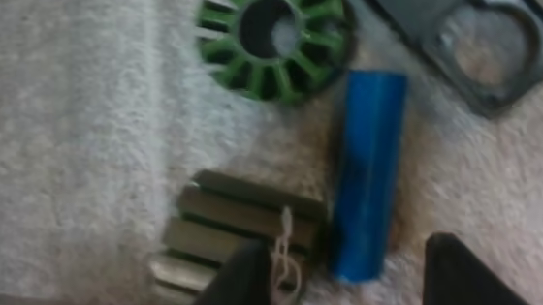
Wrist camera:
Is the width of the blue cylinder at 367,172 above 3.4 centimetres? no
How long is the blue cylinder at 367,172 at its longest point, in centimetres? I'd guess 6.2 centimetres.
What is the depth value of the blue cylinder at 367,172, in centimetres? I'd say 16.8 centimetres.
